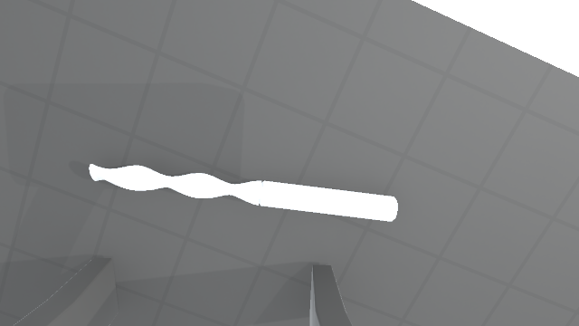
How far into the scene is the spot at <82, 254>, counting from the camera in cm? Around 13.1cm.
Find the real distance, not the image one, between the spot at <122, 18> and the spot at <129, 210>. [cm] Around 5.8cm.
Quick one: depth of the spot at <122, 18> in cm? Around 11.1cm.
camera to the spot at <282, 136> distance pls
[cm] Around 11.9cm.
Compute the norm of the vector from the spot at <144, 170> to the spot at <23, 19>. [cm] Around 5.3cm.
